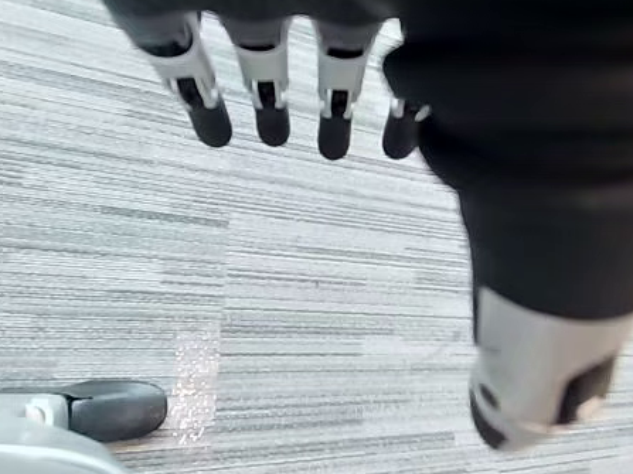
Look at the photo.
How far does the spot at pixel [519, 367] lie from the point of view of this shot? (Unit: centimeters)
Looks like 8.0 centimeters.

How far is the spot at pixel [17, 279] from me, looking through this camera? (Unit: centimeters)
Depth: 52.4 centimeters.

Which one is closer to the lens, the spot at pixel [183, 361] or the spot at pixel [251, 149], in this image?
The spot at pixel [183, 361] is closest.

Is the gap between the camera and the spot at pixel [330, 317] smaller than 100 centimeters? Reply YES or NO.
YES

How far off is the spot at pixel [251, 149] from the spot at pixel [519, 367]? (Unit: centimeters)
They're about 62.2 centimeters apart.

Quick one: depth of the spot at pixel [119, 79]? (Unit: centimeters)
Its depth is about 60.8 centimeters.

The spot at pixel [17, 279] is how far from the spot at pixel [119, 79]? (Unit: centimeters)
That's roughly 29.5 centimeters.

